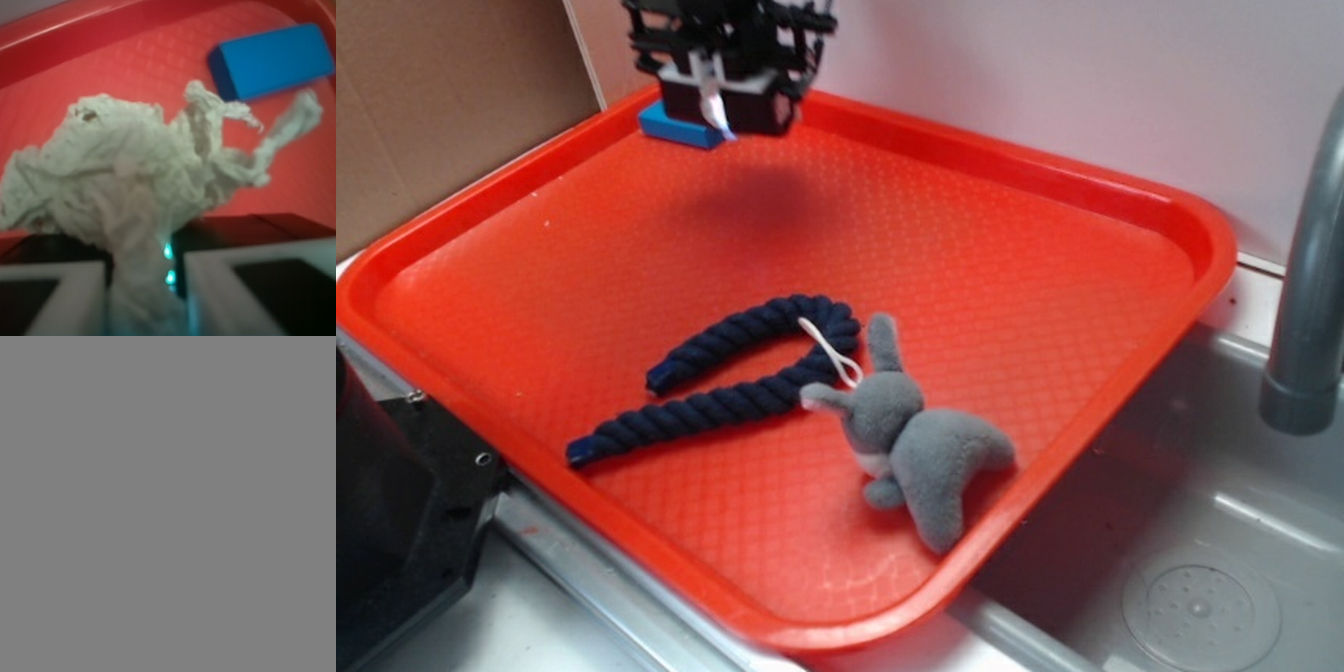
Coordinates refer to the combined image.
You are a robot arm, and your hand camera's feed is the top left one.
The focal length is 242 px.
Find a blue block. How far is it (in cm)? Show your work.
Pixel: (272, 59)
Endpoints: (264, 33), (278, 91)
Span in the image = √((278 − 264)² + (91 − 33)²) = 60 px
True span ≈ 2.9 cm
Distance from the camera = focal length × true span / span in the image = 242 × 2.9 / 60 = 11.7 cm
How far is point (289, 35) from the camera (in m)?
0.115
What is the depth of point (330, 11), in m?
0.120
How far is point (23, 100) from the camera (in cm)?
10.9
